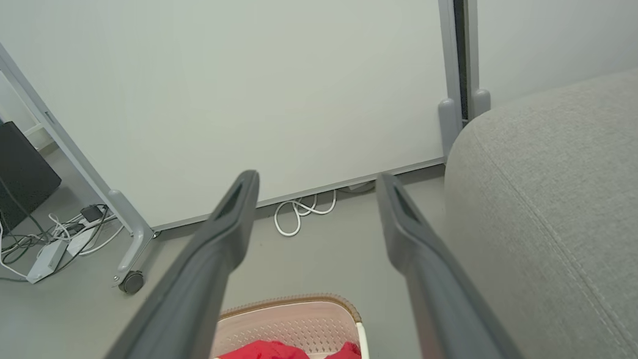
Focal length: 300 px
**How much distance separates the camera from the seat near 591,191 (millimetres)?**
247mm

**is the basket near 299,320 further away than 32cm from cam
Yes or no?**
yes

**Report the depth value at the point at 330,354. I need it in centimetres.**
53.7cm

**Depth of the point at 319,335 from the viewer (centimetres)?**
52.7cm

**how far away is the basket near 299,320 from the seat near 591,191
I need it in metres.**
0.439m

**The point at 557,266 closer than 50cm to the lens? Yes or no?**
yes

